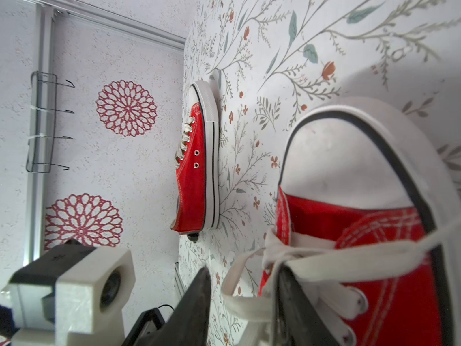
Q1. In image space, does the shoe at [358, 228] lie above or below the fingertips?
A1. above

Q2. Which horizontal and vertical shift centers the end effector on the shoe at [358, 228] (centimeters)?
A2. right: 4.9 and up: 3.0

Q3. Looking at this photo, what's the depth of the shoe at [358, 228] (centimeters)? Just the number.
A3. 8.4

